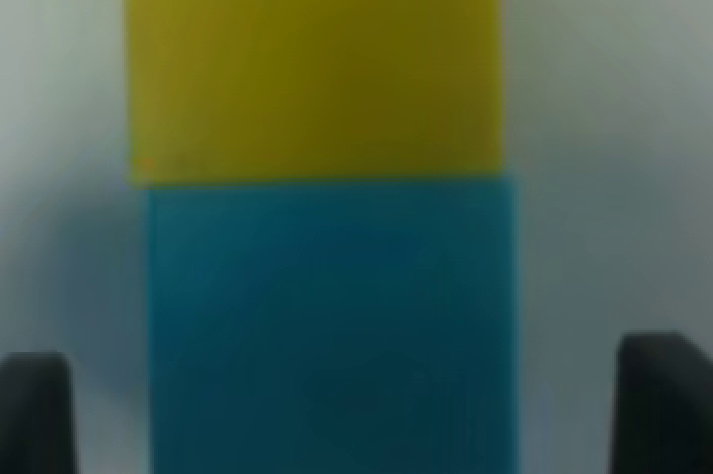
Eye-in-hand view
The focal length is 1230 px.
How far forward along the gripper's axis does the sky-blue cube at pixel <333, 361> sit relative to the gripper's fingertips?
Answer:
Close to 0.7 centimeters.
